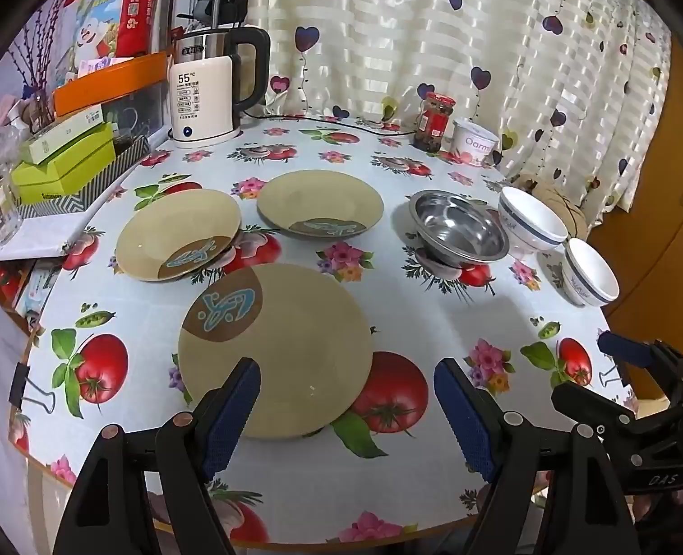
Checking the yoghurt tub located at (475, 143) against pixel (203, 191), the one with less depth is pixel (203, 191).
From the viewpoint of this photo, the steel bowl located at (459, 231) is 0.331 m away.
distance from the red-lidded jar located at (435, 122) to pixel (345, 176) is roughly 0.300 m
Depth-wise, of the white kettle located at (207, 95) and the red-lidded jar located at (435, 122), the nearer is the white kettle.
